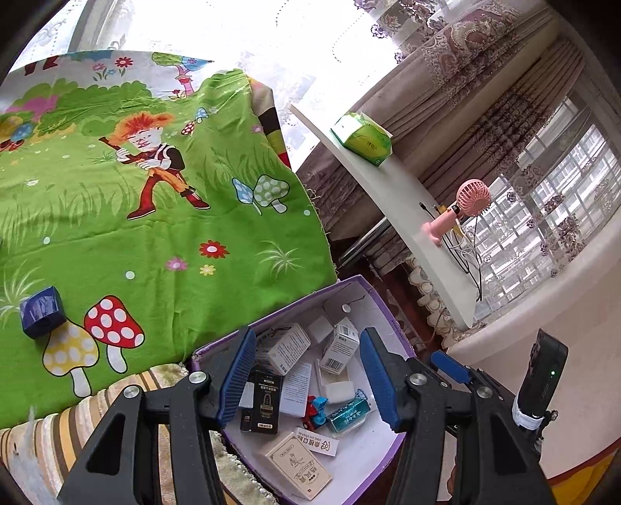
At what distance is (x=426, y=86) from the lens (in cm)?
59.8

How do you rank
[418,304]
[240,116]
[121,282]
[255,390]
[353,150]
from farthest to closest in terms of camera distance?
[418,304], [353,150], [240,116], [255,390], [121,282]

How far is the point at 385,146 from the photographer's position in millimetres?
527

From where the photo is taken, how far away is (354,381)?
407 mm

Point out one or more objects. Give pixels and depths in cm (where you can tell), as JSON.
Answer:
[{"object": "purple cardboard box", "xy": [282, 313], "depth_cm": 28.7}, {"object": "white barcoded box", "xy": [342, 346], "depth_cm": 35.4}, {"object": "dark blue cube", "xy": [41, 313]}, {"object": "green blanket", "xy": [136, 233], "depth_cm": 22.1}]

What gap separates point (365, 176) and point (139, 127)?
17.66 inches

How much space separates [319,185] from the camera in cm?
102.4

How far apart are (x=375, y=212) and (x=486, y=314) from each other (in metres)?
1.050

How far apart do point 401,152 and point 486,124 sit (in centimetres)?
59.0

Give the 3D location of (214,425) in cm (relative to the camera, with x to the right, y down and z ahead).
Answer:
(-3.0, 5.1, 6.2)

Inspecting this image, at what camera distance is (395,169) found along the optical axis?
710 millimetres

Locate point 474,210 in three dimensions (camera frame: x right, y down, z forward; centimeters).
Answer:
(37.6, -13.0, 42.7)

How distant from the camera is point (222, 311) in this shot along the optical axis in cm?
23.3

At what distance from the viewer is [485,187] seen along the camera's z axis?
1.289ft

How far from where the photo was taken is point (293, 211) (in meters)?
0.364

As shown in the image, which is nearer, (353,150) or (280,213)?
(280,213)

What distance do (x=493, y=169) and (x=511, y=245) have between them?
586mm

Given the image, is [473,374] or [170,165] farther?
[170,165]
